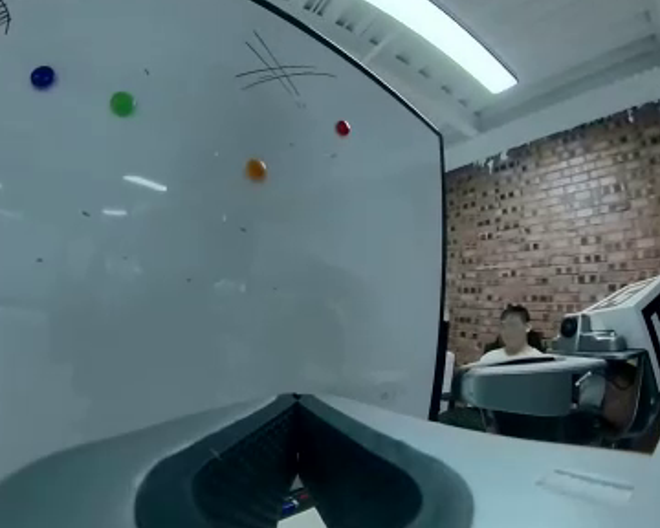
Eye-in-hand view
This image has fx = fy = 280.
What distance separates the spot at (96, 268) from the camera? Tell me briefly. The scene depth at the spot at (96, 268) is 0.243 m.
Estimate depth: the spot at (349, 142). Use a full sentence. The camera sees the spot at (349, 142) at a depth of 0.525 m.
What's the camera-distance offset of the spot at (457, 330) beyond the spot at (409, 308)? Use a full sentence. From the viewpoint, the spot at (457, 330) is farther than the spot at (409, 308) by approximately 1.597 m.
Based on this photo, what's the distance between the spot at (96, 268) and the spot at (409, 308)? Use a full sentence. Measured in 3D, the distance from the spot at (96, 268) to the spot at (409, 308) is 0.605 m.
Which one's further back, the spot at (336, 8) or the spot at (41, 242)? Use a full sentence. Ranking the spot at (336, 8) and the spot at (41, 242) by depth, the farther comes out as the spot at (336, 8).
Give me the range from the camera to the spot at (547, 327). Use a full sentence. The distance between the lens and the spot at (547, 327) is 1.647 m.
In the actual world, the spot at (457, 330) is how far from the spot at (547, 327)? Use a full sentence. Going straight from the spot at (457, 330) to the spot at (547, 327) covers 0.732 m.
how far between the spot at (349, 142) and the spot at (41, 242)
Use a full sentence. The spot at (41, 242) lies at a distance from the spot at (349, 142) of about 0.520 m.
